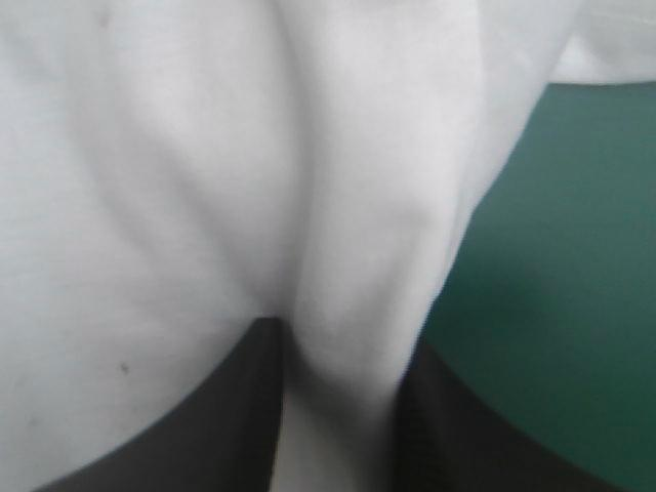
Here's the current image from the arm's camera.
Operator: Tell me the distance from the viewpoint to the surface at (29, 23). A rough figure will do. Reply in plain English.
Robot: Roughly 11 centimeters from the viewpoint.
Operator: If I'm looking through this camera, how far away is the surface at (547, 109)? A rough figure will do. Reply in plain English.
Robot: It's 11 centimeters away.
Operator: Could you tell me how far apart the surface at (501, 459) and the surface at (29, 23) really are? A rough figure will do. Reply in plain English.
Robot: Roughly 12 centimeters in a straight line.
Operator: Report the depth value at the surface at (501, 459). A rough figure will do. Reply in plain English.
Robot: The surface at (501, 459) sits about 7 centimeters away.
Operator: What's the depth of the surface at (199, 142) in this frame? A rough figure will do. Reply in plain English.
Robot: 12 centimeters from the camera.
